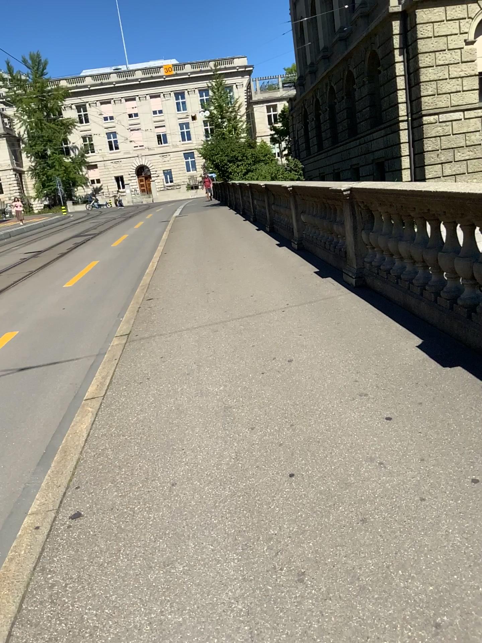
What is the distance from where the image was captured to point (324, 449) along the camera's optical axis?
2678 mm

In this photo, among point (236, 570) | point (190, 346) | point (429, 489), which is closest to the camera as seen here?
point (236, 570)

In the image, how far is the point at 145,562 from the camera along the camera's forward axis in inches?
82.4

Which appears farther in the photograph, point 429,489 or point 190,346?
point 190,346

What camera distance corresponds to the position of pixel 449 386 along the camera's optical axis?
3.12m

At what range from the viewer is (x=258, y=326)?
4.91m

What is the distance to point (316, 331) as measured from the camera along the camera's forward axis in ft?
14.9

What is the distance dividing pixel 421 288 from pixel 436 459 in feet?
7.04

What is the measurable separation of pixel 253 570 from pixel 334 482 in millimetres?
601

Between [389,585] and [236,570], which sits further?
[236,570]

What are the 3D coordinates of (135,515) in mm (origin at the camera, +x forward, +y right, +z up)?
(2410, -479, -878)

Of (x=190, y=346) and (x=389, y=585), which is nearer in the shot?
(x=389, y=585)

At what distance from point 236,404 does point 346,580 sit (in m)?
1.64

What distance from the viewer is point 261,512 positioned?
228 cm

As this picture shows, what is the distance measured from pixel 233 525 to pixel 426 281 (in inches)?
108

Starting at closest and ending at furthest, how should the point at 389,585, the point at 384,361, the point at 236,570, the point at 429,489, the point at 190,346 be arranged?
the point at 389,585 → the point at 236,570 → the point at 429,489 → the point at 384,361 → the point at 190,346

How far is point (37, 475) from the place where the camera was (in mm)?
3160

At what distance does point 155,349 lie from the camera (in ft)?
15.5

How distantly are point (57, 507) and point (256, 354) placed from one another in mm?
2024

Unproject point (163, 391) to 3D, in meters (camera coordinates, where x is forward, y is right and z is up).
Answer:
(3.78, -0.56, -0.51)

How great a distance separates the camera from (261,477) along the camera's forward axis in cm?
254

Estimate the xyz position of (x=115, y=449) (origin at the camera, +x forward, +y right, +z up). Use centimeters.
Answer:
(306, -72, -74)

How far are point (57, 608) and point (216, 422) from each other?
1.42m
